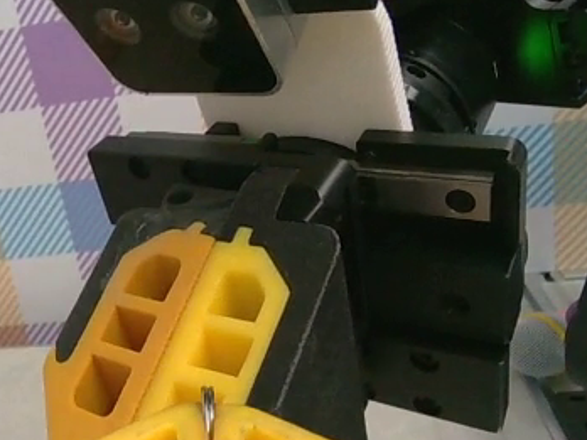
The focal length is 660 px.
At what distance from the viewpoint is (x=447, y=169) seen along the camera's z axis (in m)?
0.142

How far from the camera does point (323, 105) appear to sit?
149mm

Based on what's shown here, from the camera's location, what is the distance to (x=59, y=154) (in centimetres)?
71.8

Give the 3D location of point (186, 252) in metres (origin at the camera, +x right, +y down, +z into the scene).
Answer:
(-0.021, 0.006, 0.131)

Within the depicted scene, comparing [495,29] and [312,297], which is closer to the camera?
[312,297]

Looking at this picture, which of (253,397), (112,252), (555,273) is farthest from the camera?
(555,273)

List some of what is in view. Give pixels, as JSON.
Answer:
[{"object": "wire", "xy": [206, 413]}]

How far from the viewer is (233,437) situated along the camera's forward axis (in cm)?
8.0

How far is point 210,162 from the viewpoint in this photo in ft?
0.492

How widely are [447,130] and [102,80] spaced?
564mm

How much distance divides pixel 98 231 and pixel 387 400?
63.5 centimetres

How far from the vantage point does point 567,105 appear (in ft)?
0.764

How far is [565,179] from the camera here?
2.344ft

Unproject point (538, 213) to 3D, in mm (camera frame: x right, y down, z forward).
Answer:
(252, -8, 728)

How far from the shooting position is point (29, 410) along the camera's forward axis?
601 mm

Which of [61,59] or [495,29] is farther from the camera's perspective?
[61,59]

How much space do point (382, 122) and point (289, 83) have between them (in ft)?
0.072

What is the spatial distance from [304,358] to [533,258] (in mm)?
681
